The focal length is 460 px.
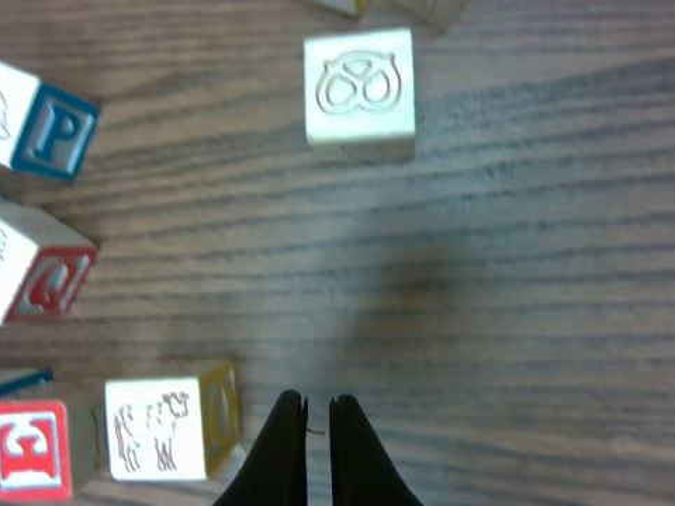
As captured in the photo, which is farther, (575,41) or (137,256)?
(137,256)

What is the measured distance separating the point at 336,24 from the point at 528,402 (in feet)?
0.461

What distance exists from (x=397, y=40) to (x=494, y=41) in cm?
4.5

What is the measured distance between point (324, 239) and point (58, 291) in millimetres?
96

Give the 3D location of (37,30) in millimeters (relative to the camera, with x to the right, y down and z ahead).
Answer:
(-116, -86, 173)

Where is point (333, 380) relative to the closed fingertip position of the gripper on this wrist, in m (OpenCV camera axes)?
(0.000, 0.009, 0.060)

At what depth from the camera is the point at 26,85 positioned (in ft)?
0.458

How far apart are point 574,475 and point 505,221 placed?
0.083m

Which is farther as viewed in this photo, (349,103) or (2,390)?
(2,390)

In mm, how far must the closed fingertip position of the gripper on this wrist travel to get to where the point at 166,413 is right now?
62

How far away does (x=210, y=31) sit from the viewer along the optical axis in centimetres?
16.3

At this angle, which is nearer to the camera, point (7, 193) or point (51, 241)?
point (51, 241)

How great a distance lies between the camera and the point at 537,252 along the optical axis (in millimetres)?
146

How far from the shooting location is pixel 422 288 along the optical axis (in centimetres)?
15.1

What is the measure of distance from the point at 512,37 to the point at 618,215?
66 mm

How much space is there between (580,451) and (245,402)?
110mm

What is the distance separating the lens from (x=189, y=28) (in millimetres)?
164

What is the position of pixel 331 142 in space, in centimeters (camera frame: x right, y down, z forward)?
(-0.2, -3.1, 12.7)

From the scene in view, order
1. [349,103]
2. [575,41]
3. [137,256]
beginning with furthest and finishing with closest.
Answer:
[137,256]
[575,41]
[349,103]

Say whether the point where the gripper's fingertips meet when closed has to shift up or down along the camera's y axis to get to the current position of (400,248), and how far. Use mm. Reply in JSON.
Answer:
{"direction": "up", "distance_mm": 36}

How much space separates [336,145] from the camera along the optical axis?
0.428ft

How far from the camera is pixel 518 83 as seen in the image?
14.7 cm

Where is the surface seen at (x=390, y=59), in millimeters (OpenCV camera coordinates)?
(14, -52, 123)

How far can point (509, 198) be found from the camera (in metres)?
0.147

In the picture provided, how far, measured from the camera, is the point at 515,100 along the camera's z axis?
147mm

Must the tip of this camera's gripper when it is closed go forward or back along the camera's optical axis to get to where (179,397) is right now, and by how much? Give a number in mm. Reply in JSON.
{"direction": "forward", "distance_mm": 36}

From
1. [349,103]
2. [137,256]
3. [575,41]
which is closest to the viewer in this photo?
[349,103]
